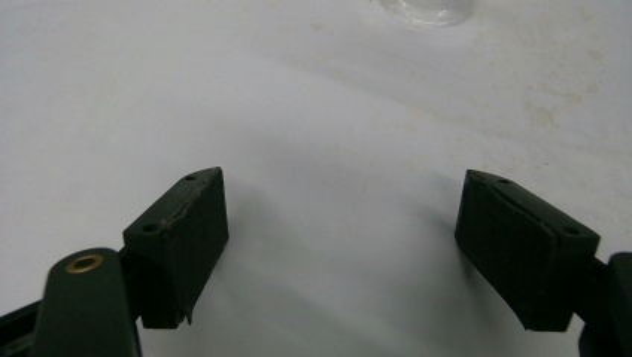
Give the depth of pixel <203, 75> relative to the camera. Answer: ~14.2 cm
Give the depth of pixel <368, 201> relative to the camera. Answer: ~11.7 cm
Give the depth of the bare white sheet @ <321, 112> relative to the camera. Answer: ~13.5 cm
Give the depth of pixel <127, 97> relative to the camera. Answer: ~13.6 cm
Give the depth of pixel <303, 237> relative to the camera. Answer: ~11.0 cm
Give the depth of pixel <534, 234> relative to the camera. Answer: ~6.7 cm
